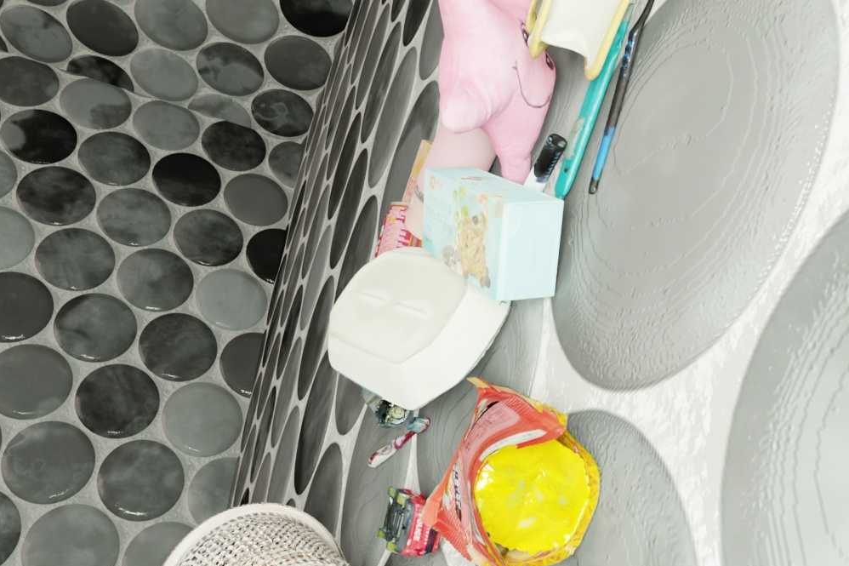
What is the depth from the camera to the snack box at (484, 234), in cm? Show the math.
Opposite edges: (422, 234), (561, 234)
True span across the view ≈ 11.3 cm
Span in pixels = 561 − 422 = 139 px
Focal length ≈ 780 px
Distance from the camera = focal length × true span / span in pixels = 780 × 11.3 / 139 = 63.4 cm
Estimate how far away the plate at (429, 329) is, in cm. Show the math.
Opposite edges: (345, 286), (474, 367)
True span across the view ≈ 14.6 cm
Span in pixels = √((474 − 345)² + (367 − 286)²) = 152 px
Distance from the camera = focal length × true span / span in pixels = 780 × 14.6 / 152 = 74.9 cm
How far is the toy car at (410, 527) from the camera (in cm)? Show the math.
Opposite edges: (408, 489), (408, 556)
True span across the view ≈ 6.0 cm
Span in pixels = 556 − 489 = 67 px
Distance from the camera = focal length × true span / span in pixels = 780 × 6.0 / 67 = 69.9 cm
